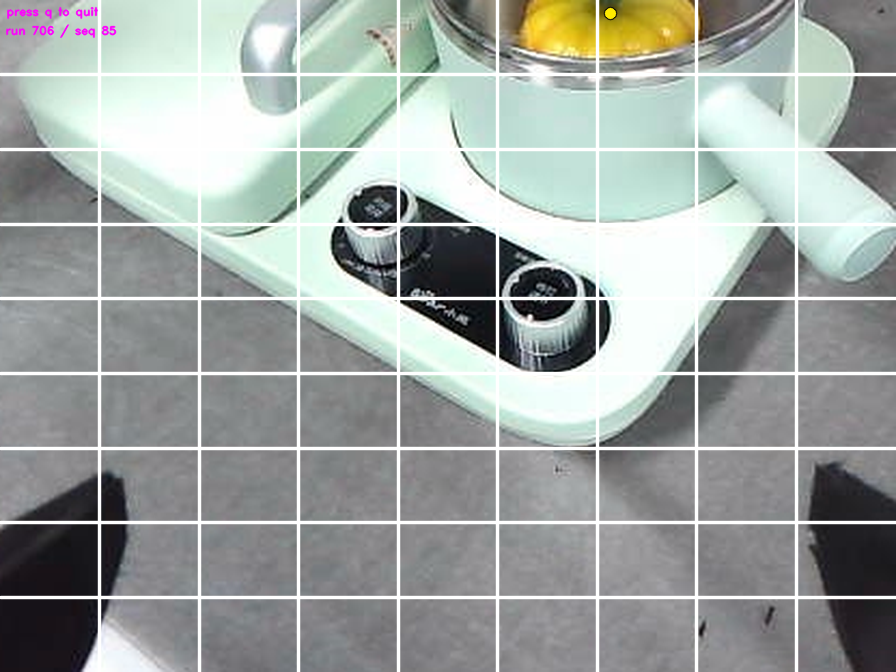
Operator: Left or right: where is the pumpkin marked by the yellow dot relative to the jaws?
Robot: right
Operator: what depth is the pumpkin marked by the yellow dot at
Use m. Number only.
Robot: 0.421
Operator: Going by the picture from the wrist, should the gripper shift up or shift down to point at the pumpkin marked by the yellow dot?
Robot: up
